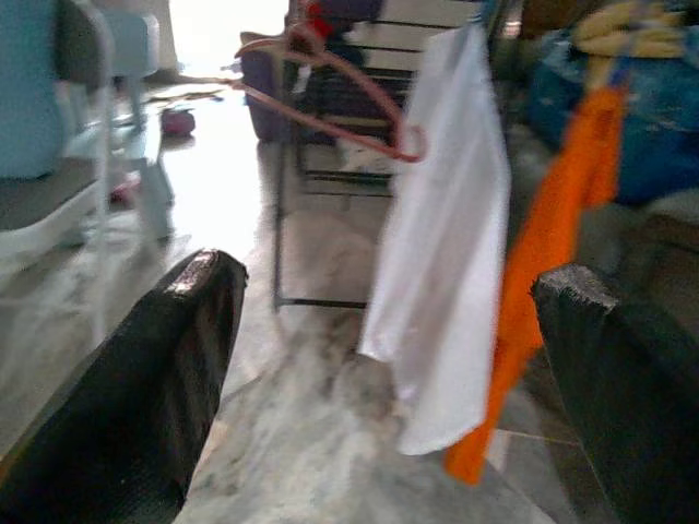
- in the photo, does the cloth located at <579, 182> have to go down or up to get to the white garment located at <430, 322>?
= down
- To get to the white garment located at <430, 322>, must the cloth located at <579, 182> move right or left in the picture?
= left
